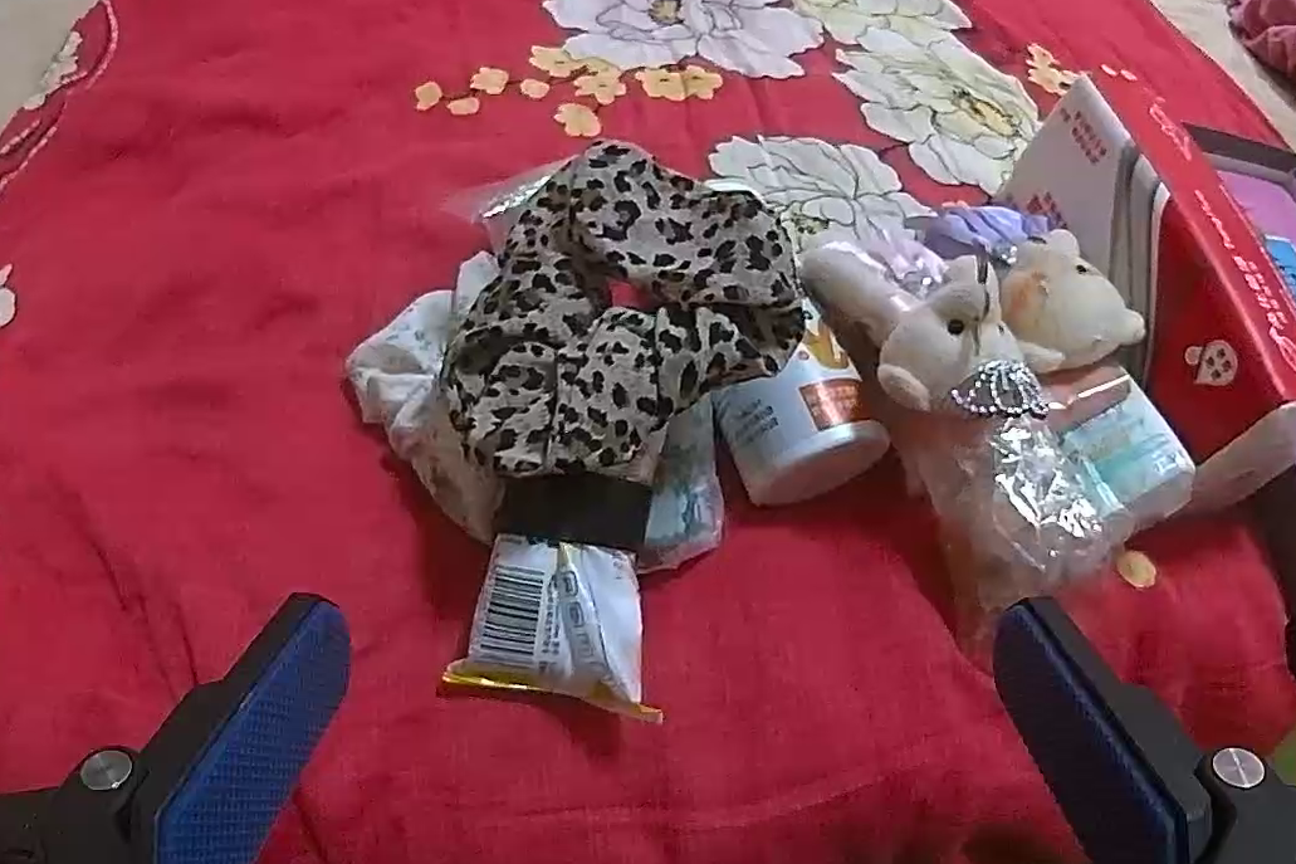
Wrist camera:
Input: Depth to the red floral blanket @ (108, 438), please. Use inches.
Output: 8.6 inches
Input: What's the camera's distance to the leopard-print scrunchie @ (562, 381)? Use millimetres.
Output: 187 millimetres
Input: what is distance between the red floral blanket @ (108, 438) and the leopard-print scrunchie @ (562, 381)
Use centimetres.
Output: 17.6 centimetres
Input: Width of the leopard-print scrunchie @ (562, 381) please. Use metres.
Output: 0.100 metres
